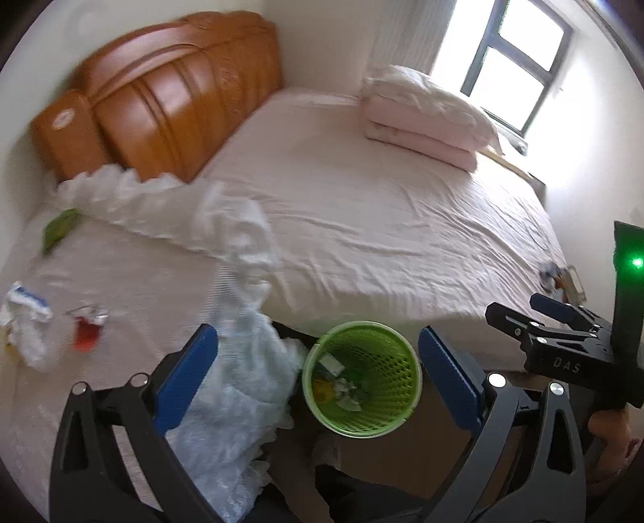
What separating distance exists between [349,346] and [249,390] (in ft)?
1.145

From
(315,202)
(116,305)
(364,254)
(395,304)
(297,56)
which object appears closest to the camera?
(116,305)

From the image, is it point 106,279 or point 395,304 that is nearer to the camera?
point 106,279

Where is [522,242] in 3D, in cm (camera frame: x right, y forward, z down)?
(96.2, 87.2, -9.5)

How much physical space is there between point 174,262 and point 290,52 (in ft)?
5.347

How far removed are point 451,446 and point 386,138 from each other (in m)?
1.500

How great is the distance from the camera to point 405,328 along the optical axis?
1.974 feet

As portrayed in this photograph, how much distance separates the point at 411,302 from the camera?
614 mm

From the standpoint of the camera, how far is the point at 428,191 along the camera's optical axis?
0.911m

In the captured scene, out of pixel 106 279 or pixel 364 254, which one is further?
pixel 364 254

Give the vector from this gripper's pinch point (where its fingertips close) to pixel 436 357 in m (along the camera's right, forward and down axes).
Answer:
(0.054, -0.034, 0.008)

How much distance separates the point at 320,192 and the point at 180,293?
0.647 meters

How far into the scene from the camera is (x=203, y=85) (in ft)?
2.079

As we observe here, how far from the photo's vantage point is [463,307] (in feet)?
2.030

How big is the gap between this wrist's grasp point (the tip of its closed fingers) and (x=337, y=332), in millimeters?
417

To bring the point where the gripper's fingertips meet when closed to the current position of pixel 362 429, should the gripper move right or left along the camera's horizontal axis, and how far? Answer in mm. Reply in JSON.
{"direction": "right", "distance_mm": 97}

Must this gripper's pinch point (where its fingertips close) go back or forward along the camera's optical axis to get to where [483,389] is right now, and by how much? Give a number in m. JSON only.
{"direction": "back", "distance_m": 0.064}

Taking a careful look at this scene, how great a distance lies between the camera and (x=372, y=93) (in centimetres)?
88.7

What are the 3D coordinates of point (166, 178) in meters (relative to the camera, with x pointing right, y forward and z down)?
(-0.205, 0.279, -0.114)

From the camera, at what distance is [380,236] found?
2.406ft

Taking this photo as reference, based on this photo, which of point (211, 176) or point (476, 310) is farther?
point (211, 176)

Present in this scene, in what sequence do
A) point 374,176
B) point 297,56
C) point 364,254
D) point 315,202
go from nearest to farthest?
point 364,254 → point 315,202 → point 374,176 → point 297,56

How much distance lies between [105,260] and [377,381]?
71.8 cm

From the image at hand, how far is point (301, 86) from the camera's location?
1.372 meters

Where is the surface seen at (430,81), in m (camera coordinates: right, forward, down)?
(0.563, 0.898, -0.904)

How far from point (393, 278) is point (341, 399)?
0.390m

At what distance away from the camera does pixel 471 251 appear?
0.769 metres
